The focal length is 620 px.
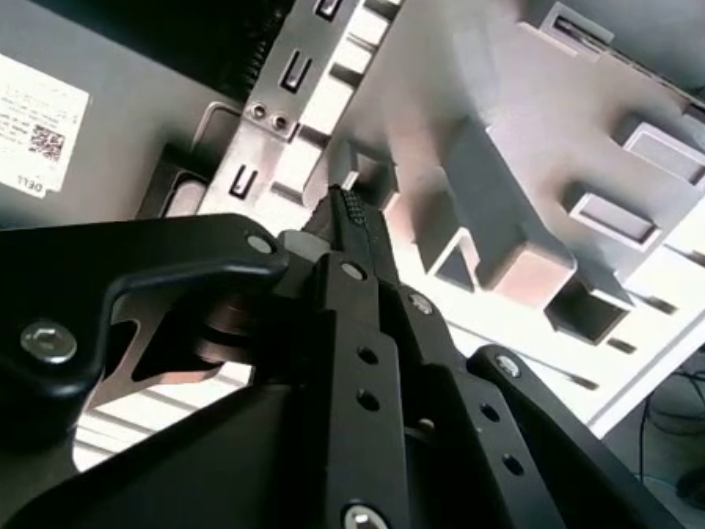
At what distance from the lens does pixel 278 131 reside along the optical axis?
181 mm

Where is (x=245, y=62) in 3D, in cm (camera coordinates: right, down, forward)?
(-3.9, -7.4, 22.5)

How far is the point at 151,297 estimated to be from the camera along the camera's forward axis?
9.4cm

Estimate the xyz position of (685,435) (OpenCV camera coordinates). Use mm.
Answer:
(872, 450, 1695)

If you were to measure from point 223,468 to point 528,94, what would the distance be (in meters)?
0.319

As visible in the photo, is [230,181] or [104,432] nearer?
[230,181]

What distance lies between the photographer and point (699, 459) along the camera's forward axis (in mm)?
1750

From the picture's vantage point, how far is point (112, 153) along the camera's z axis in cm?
19.5

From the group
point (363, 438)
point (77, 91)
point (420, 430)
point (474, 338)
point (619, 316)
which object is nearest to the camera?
point (363, 438)

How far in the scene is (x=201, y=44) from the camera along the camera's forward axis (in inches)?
8.62

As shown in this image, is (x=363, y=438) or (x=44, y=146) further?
(x=44, y=146)

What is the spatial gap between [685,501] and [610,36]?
1913 mm

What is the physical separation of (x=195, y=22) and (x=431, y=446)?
20.5cm

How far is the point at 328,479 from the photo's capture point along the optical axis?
69 mm

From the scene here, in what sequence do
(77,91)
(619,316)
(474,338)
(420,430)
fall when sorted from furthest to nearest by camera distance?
(474,338) > (619,316) > (77,91) > (420,430)

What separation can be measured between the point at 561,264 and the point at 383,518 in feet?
0.625

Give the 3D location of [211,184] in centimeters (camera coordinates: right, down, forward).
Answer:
(-4.4, -2.5, 19.0)

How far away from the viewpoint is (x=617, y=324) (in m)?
0.389

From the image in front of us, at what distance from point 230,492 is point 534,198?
341mm

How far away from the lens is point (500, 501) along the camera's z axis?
3.11 inches

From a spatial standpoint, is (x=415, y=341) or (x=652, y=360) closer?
(x=415, y=341)

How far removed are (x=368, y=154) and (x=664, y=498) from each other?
6.115 feet

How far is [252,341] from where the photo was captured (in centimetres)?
11.2
